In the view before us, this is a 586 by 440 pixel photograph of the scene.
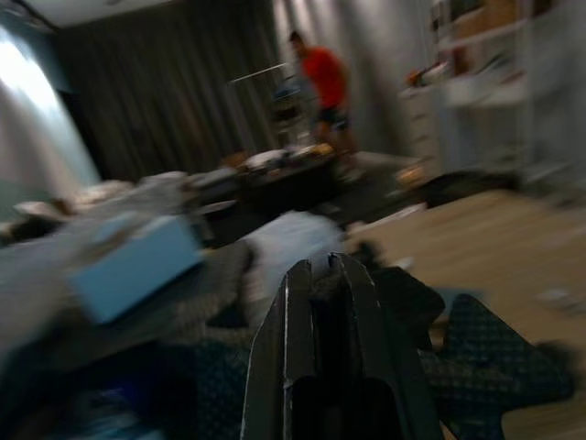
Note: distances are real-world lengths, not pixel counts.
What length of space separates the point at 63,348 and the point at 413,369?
0.987ft

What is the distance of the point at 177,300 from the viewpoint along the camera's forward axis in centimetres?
29.7

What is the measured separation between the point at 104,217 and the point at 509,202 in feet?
1.983

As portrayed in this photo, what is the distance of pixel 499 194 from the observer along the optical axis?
0.670m

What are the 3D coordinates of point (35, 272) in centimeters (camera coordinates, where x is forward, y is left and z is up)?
(29.2, 19.8, -4.4)

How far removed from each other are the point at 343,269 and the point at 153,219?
0.302 meters

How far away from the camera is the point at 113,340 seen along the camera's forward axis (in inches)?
10.82

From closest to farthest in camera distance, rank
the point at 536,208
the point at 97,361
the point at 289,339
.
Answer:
the point at 289,339, the point at 97,361, the point at 536,208

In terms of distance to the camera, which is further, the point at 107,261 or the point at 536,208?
the point at 536,208

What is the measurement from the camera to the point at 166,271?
32.4cm

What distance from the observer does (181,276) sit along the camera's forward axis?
334mm

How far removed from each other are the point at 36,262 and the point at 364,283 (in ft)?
0.995

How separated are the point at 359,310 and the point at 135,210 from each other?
0.321 meters

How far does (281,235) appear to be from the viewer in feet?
1.276

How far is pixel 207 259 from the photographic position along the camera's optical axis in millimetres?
349

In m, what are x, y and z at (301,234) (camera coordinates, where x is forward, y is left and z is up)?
(0.386, -0.010, -0.019)

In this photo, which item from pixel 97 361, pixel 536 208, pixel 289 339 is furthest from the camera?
pixel 536 208

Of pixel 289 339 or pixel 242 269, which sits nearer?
pixel 289 339

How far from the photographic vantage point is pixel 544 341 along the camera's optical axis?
331mm

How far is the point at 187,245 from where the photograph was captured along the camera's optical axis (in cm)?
33.5

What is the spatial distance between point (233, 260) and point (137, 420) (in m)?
0.134

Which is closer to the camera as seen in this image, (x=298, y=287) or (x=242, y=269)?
(x=298, y=287)

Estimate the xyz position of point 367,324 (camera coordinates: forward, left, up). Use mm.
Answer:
(74, -15, -21)
